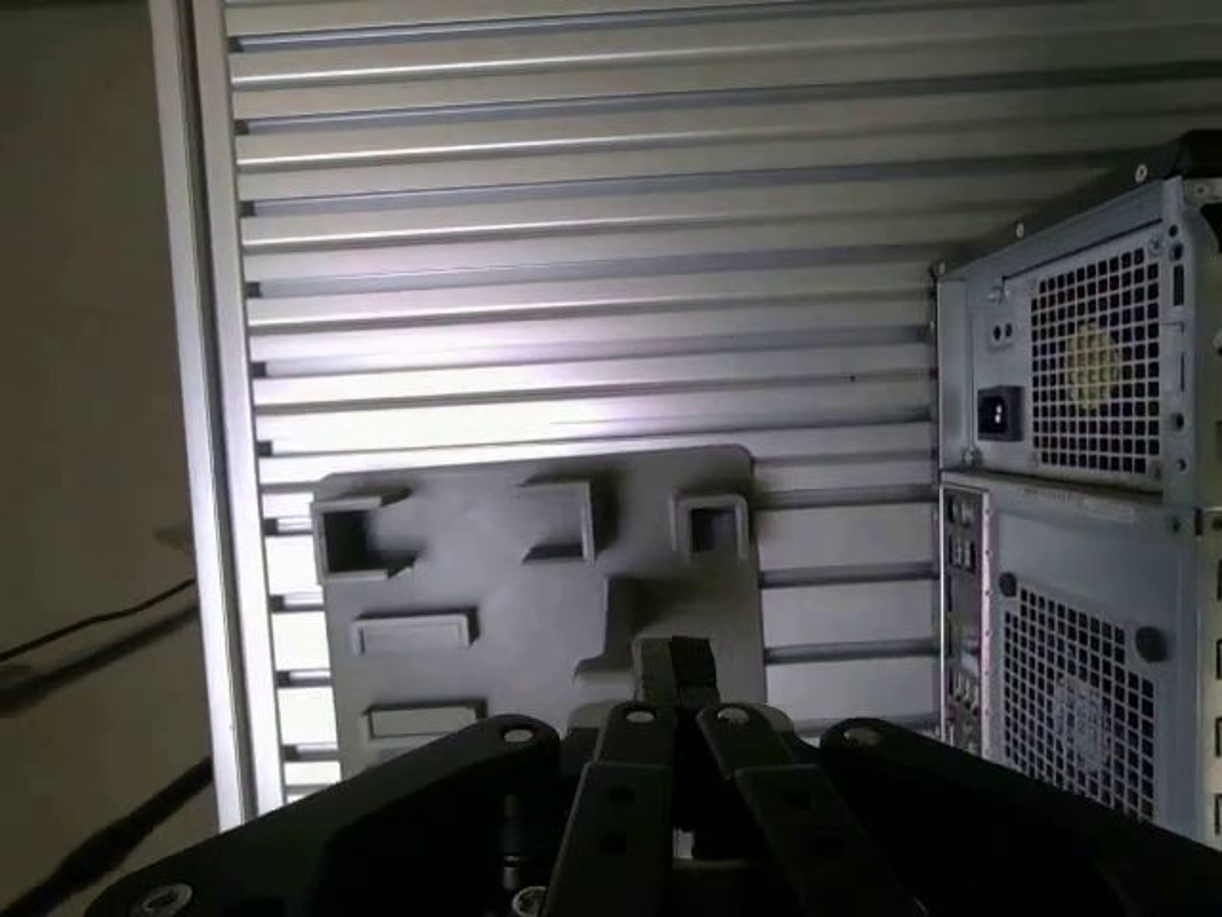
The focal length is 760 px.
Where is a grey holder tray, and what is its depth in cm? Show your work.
Pixel: (489, 591)
Opposite edges: (328, 627), (757, 579)
Apparent size = √((757 - 328)² + (627 - 579)²) = 432 px
Physical size ≈ 21.5 cm
Depth = focal length × physical size / apparent size = 760 × 21.5 / 432 = 37.8 cm
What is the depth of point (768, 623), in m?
0.381
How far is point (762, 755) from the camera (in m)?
0.107
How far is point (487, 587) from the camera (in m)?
0.374
